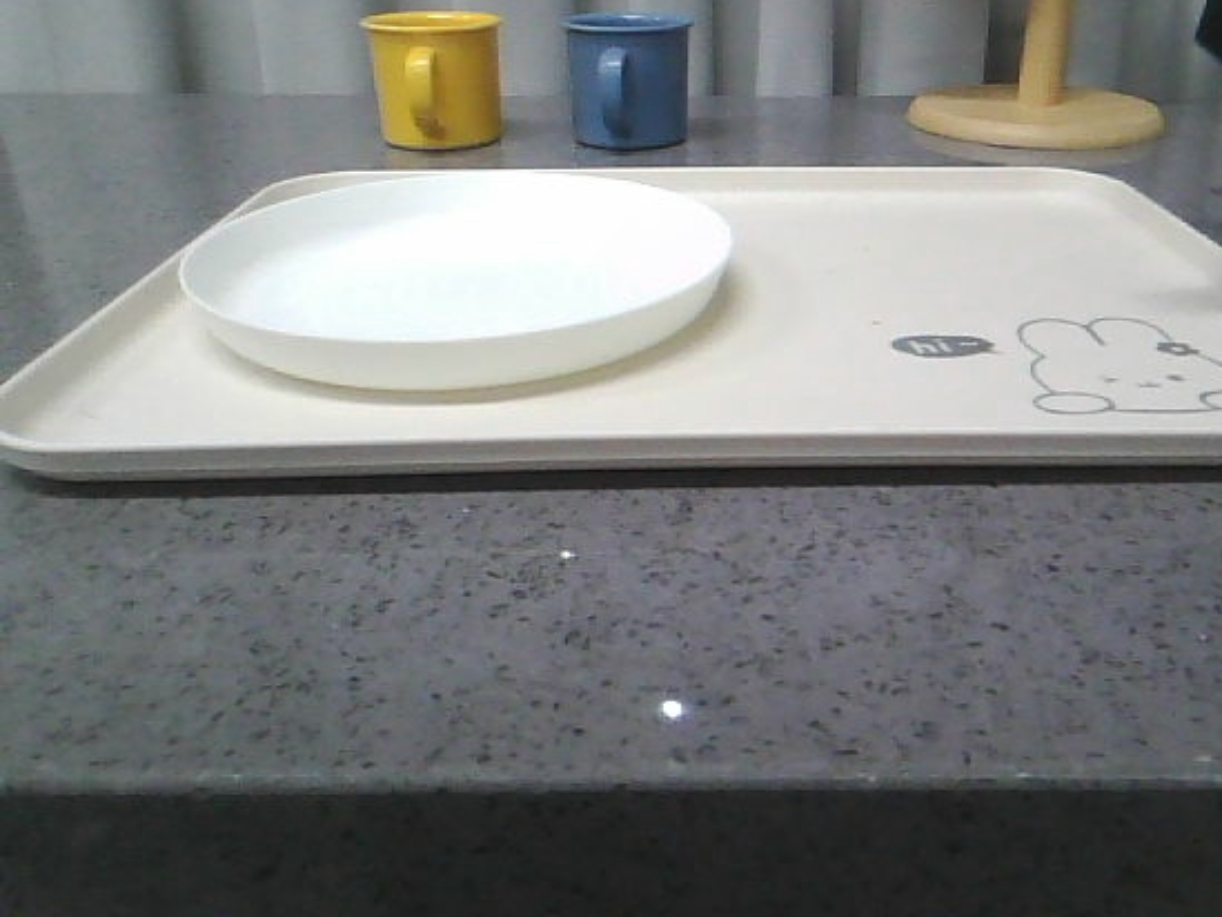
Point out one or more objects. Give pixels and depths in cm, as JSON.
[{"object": "white round plate", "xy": [279, 279], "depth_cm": 40.3}, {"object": "yellow enamel mug", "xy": [435, 70], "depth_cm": 58.6}, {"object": "cream rabbit serving tray", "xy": [1214, 350], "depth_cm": 34.6}, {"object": "blue enamel mug", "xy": [626, 65], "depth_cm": 58.7}, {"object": "wooden mug tree stand", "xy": [1040, 110], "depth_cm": 66.5}]
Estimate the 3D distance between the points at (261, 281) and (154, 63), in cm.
47.9
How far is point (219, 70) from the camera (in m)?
0.834
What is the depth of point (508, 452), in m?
0.264
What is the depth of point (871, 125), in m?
0.802
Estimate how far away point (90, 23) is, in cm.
75.4
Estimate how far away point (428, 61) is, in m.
0.584
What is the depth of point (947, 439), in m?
0.265
